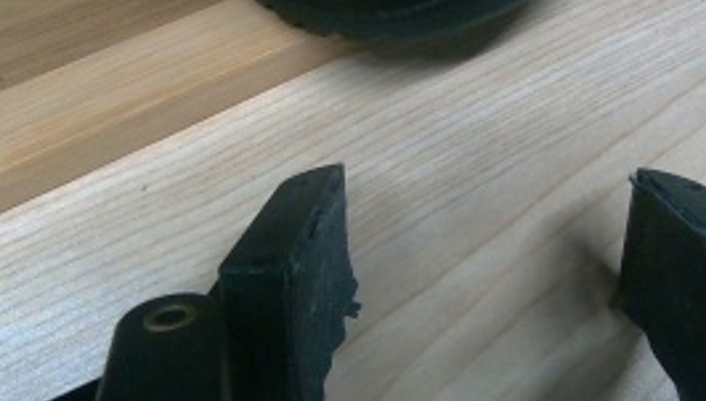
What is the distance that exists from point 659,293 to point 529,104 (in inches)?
2.25

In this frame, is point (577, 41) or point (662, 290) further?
point (577, 41)

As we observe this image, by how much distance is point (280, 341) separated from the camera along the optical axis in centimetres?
7.0

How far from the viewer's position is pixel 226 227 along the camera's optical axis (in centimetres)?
11.7

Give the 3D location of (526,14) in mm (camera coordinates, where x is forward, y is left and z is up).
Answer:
(135, -42, 45)

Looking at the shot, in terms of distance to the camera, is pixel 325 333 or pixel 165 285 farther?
pixel 165 285

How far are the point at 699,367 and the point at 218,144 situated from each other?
9.8 centimetres

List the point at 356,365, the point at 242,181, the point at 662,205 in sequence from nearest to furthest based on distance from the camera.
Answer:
1. the point at 662,205
2. the point at 356,365
3. the point at 242,181

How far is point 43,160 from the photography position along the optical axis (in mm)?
120

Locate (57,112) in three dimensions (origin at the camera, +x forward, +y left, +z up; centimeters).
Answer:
(12.2, 5.7, 1.7)

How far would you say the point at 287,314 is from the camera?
0.227 ft

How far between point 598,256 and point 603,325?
13 mm

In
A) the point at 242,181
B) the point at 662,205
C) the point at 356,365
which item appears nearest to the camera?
the point at 662,205

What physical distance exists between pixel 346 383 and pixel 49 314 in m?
0.056

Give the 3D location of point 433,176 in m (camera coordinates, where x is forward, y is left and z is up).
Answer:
(0.117, -0.017, 0.005)

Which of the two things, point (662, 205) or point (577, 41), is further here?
point (577, 41)

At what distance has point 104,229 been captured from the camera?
11.9 cm

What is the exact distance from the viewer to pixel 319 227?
0.257 feet

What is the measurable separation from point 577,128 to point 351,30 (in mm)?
52

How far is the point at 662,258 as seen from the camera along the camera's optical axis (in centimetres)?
7.6

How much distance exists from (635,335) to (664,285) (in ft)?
0.081

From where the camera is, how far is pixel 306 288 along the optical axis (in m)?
0.073

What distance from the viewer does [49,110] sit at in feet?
0.402
